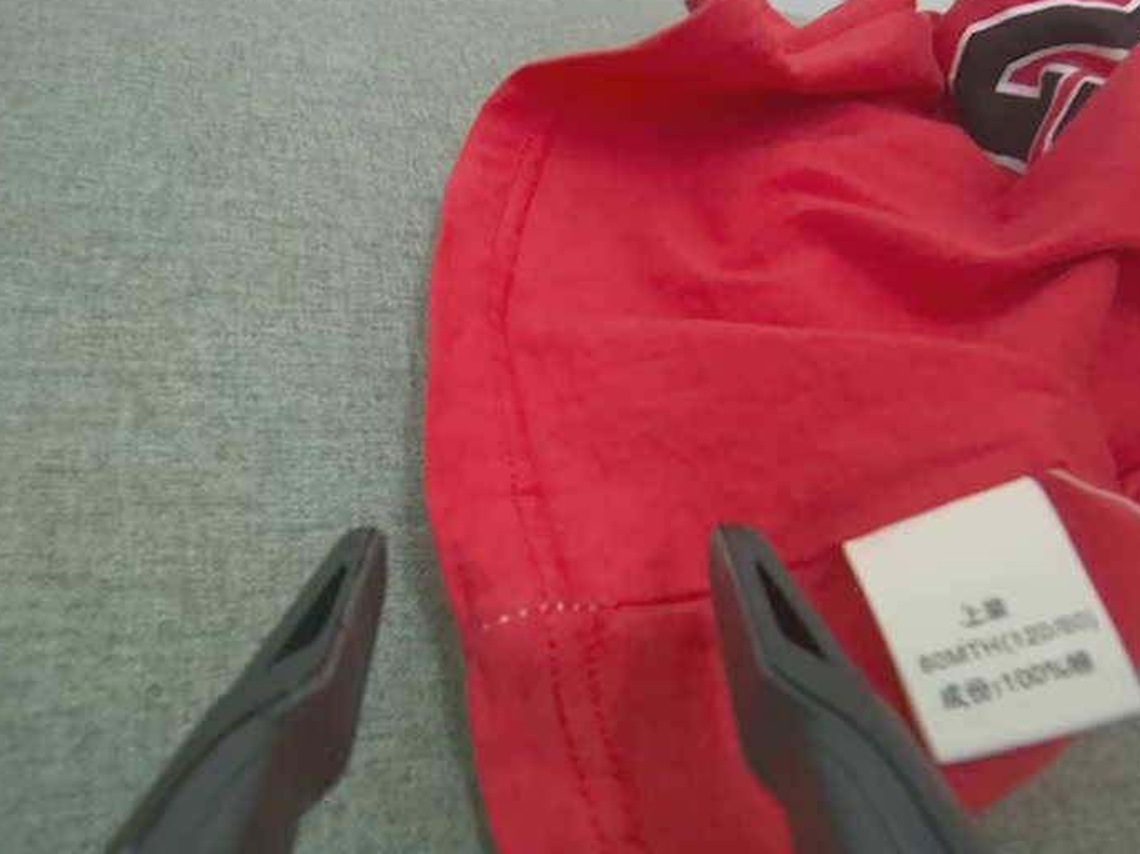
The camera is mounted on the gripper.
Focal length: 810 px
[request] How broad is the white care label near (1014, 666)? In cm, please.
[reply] 2.4
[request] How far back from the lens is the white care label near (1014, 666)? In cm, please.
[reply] 9.2
